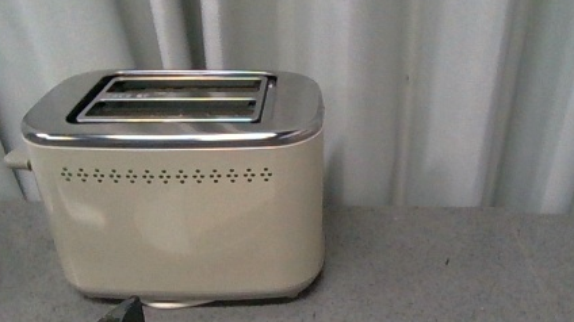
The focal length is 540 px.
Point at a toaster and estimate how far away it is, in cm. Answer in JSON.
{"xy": [179, 177], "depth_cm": 42.7}
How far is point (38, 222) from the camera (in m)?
0.631
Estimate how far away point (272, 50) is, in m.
0.626
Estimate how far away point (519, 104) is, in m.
0.630
